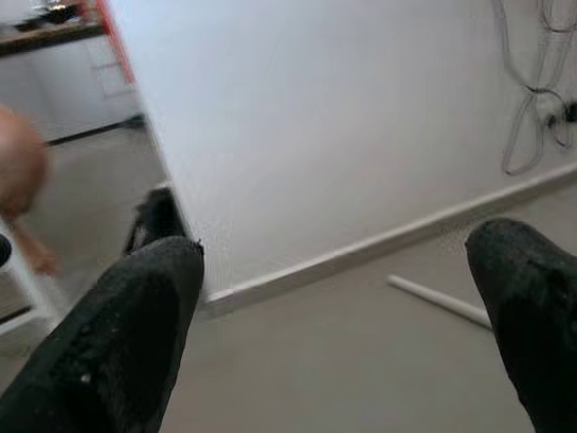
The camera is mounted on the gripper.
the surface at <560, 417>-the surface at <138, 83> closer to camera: The surface at <560, 417>
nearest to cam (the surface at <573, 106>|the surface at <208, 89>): The surface at <208, 89>
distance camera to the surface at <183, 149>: 100.9 cm
